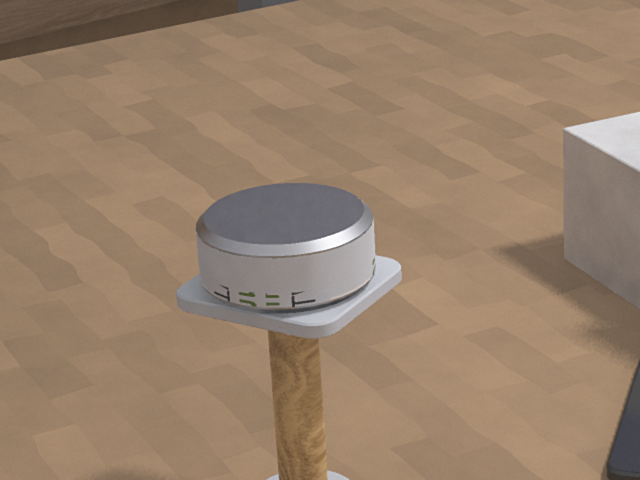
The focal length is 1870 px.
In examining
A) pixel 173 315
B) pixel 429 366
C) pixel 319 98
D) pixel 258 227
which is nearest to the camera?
pixel 258 227

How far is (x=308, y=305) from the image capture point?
34.11 inches

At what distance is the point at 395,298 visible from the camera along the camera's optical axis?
1.187m

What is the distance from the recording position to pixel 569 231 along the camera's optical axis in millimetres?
1213

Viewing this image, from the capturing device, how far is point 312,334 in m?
0.861

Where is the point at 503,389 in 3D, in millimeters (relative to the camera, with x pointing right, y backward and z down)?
(105, -1066, 85)

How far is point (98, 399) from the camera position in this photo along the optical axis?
1083 mm

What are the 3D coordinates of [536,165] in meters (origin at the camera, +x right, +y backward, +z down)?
(0.160, -1.386, -0.055)

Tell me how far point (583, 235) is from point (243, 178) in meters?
0.304

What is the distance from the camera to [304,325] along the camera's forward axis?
860 mm

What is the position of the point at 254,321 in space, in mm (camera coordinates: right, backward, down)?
(-31, -875, 38)

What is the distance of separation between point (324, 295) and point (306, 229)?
0.105ft

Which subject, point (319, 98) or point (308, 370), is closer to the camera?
point (308, 370)

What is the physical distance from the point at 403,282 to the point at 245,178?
0.229 metres

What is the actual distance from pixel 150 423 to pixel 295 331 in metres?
0.216

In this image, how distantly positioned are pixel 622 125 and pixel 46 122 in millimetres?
545

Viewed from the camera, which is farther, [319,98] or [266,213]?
[319,98]

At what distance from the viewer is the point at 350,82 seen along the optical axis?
1589mm

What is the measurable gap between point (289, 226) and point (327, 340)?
27.0cm

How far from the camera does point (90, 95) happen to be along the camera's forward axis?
1597 millimetres

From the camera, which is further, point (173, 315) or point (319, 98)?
point (319, 98)

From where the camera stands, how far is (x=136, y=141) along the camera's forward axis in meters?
1.484

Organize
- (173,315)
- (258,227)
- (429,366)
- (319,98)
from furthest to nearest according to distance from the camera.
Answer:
1. (319,98)
2. (173,315)
3. (429,366)
4. (258,227)
